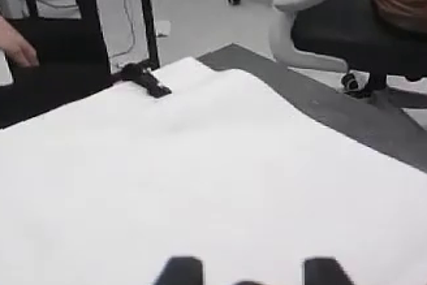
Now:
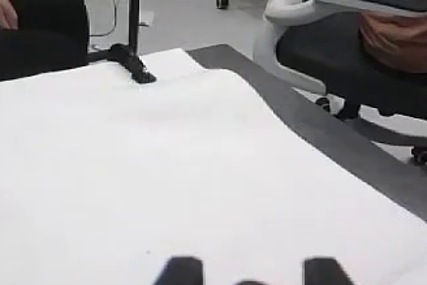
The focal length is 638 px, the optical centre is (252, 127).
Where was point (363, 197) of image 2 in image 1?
[387, 170]
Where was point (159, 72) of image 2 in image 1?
[173, 83]
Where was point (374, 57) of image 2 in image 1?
[390, 25]
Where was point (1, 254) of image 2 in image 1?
out of view
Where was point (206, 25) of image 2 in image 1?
[221, 24]
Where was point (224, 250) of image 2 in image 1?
[257, 246]
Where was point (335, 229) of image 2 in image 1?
[363, 208]
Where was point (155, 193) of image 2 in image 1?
[184, 203]
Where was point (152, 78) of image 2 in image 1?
[167, 91]
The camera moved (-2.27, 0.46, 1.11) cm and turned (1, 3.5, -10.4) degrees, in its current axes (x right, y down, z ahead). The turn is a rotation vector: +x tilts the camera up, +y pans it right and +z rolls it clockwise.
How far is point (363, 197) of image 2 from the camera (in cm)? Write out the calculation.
In image 1: (387, 170)
Lens distortion: small
Without the rotation = (387, 170) rotated by (-1, -3.5, 10.4) degrees = (336, 201)
Disparity in x = 336 - 363 = -27 px
Pixels from centre = 336 - 252 = 84 px
Depth = (focal length × move right - pixels from centre × move ahead) / disparity = (638 × (-2.27) - 84 × 1.11) / (-27) = (-1448.26 - 93.24) / (-27) = -1541.5 / (-27) = 57.1 cm
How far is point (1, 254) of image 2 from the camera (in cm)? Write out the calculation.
In image 1: out of view, so can't triangulate
Depth ≈ 44.6 cm
